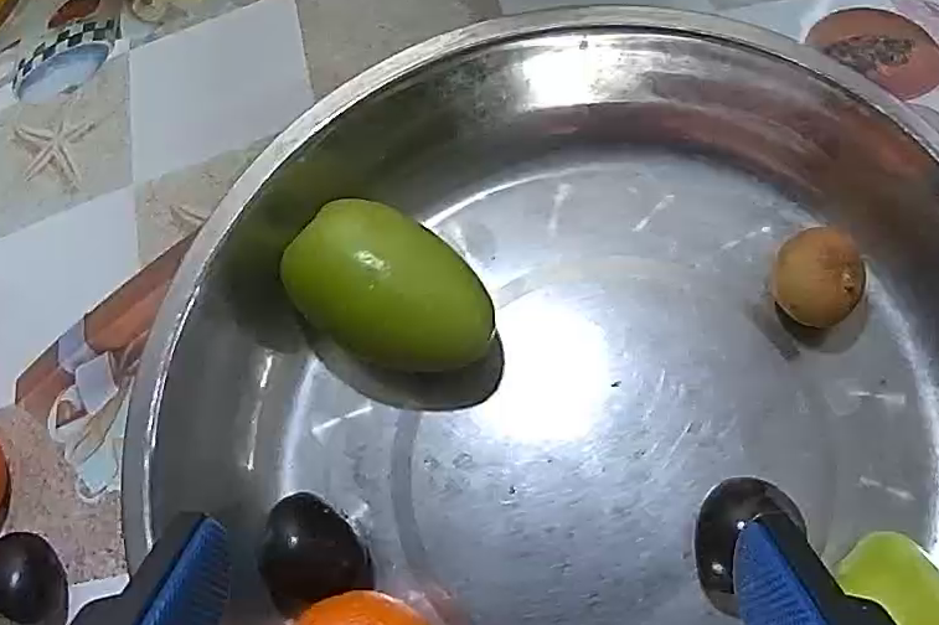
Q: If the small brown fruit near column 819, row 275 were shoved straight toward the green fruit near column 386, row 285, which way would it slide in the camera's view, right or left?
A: left
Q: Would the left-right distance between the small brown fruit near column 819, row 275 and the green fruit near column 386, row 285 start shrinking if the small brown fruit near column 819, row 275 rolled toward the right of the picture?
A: no
